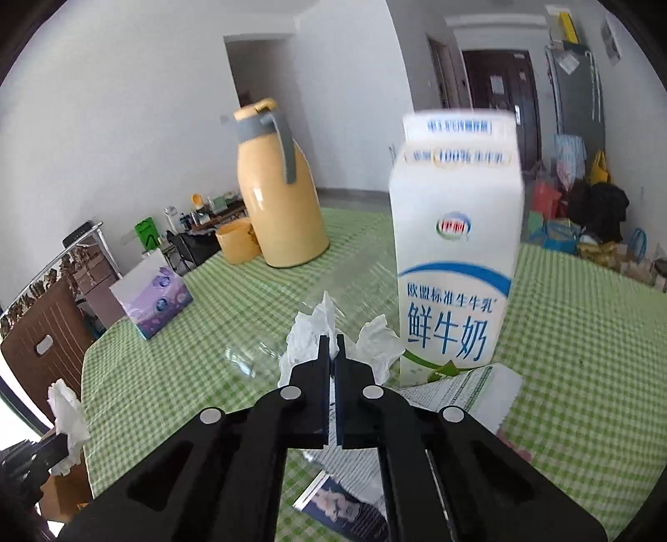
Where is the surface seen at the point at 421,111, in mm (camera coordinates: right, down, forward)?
(945, -1748, 2207)

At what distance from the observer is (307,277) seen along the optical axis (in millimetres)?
445

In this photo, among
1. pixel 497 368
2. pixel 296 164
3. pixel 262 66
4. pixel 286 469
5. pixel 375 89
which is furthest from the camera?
pixel 262 66

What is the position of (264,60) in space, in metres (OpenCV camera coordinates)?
(-1.038, -3.264, 2.767)

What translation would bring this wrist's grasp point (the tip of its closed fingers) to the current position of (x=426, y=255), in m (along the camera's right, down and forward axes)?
(0.051, -0.048, 0.007)

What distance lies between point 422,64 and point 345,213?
2.79 meters

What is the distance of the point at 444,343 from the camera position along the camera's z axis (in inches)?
6.15

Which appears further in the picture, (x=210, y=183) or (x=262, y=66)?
(x=262, y=66)

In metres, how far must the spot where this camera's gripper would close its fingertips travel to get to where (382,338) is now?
0.04

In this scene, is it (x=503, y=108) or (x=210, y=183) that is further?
(x=503, y=108)

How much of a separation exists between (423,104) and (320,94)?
1303mm

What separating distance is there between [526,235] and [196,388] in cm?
235.1

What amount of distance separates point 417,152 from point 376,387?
4.70 inches

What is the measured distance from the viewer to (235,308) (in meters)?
0.41

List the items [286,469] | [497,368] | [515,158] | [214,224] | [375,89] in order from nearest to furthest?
[515,158] < [497,368] < [286,469] < [214,224] < [375,89]

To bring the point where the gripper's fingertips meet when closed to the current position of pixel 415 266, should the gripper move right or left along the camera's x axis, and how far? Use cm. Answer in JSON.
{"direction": "right", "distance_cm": 4.7}

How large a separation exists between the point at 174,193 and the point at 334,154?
2.04 meters

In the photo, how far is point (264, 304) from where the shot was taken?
1.327ft

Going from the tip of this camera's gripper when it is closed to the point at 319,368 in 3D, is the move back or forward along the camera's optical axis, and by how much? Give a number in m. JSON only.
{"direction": "back", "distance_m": 0.033}

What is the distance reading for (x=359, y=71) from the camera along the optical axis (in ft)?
7.08

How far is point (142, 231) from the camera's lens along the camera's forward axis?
6.005 ft

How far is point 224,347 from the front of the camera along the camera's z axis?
0.34 meters

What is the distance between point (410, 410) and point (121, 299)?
513 mm

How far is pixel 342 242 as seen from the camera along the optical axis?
527 millimetres

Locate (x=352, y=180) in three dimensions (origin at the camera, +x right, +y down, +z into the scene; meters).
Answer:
(0.262, -1.230, 3.170)

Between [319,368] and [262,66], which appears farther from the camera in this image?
[262,66]

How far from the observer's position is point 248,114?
0.36 m
